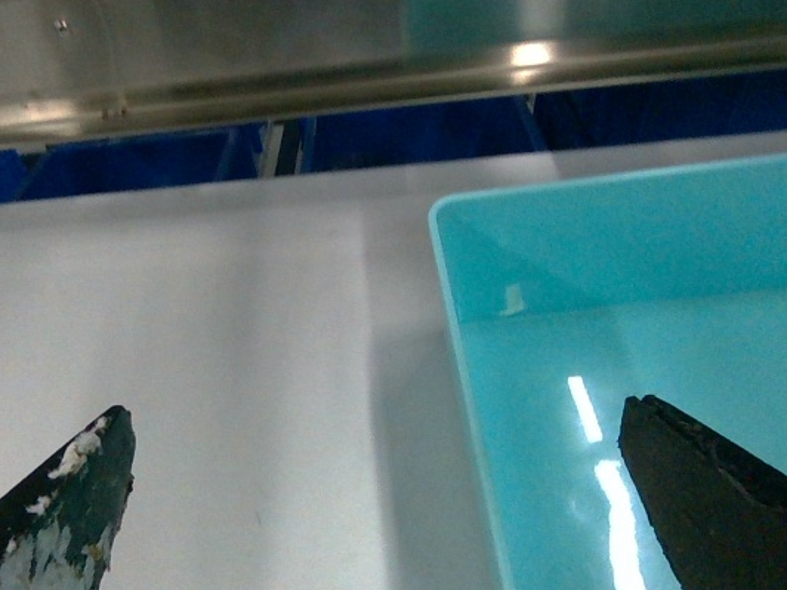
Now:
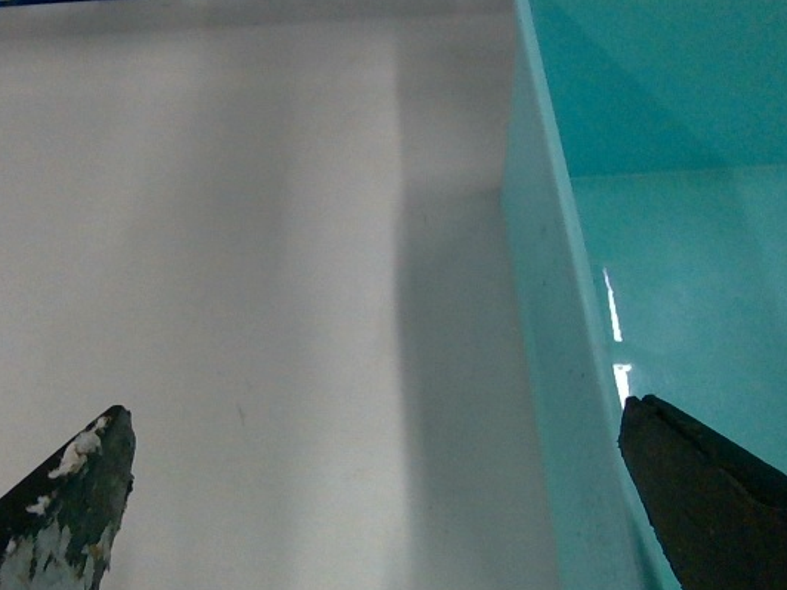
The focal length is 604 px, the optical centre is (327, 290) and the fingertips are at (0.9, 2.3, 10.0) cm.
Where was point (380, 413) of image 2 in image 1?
[364, 509]
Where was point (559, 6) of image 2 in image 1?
[461, 221]
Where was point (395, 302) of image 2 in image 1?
[371, 421]
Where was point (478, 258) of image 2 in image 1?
[433, 384]
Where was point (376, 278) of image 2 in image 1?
[355, 403]
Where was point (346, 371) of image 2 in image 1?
[336, 477]
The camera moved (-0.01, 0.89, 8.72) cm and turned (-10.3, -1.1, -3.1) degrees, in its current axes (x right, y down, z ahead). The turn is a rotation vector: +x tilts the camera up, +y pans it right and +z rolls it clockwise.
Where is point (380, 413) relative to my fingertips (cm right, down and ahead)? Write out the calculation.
Match in image 1: (364, 509)
Lens distortion: small, but the parallax is too slight for a reliable depth
Depth by eye ≈ 23.1 cm
Right of the camera = (x - centre x) * depth / focal length = (380 - 327) * 23.1 / 604 = 2.0 cm
Down from the camera = (y - centre y) * depth / focal length = (413 - 290) * 23.1 / 604 = 4.7 cm
Offset = (right, down, depth) - fingertips = (2.0, 4.7, 23.1) - (0.9, 2.3, 10.0) = (1.1, 2.4, 13.1) cm
Is that point where the fingertips would close? no
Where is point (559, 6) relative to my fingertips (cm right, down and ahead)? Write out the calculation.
Match in image 1: (461, 221)
Lens distortion: small
Corrected for the turn = (461, 221) rotated by (10.3, 1.1, 3.1) degrees = (485, 115)
Shift in y = 115 - 6 = 109 px
Pixels from centre = 115 - 290 = -175 px
Depth = (focal length * move down - pixels from centre * move ahead) / shift = (604 * 0.89 - (-175) * 8.72) / 109 = (537.56 - (-1526)) / 109 = 2063.56 / 109 = 18.9 cm
Right of the camera = (x - centre x) * depth / focal length = (559 - 327) * 18.9 / 604 = 7.3 cm
Down from the camera = (y - centre y) * depth / focal length = (6 - 290) * 18.9 / 604 = -8.9 cm
Offset = (right, down, depth) - fingertips = (7.3, -8.9, 18.9) - (0.9, 2.3, 10.0) = (6.4, -11.2, 8.9) cm
Is that point where the fingertips would close? no
